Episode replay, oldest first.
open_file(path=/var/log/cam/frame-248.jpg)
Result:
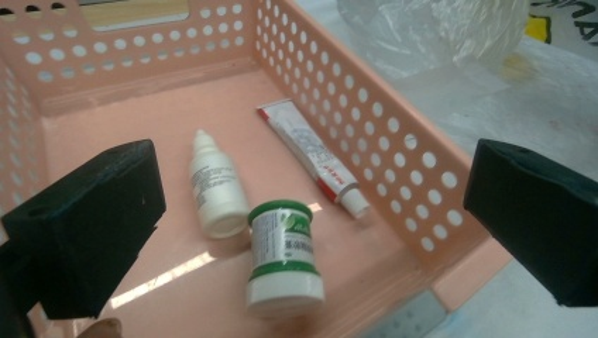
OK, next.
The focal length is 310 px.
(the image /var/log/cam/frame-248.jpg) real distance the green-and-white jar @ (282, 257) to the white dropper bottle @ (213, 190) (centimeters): 6.0
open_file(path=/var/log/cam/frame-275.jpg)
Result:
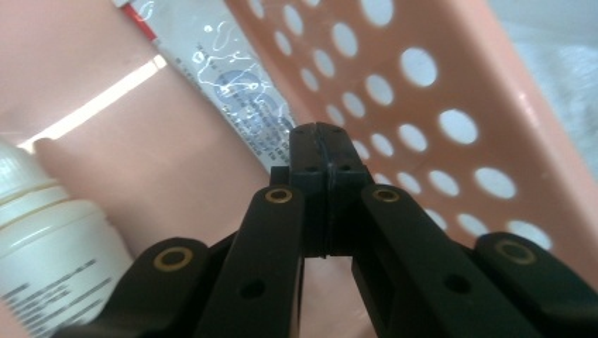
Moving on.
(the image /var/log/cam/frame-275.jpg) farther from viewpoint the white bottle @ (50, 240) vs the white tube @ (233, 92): white tube
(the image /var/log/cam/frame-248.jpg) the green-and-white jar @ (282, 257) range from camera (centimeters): 15.6
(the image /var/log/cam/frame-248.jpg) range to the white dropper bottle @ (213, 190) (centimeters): 18.4
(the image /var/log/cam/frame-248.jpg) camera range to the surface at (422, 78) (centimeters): 33.6
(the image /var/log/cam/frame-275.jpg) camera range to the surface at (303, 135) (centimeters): 9.3
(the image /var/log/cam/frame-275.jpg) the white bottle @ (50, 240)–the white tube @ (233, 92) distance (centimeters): 6.9
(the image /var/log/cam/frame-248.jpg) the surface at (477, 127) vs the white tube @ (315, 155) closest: white tube @ (315, 155)
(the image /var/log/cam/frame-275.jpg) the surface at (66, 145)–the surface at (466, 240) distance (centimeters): 13.6
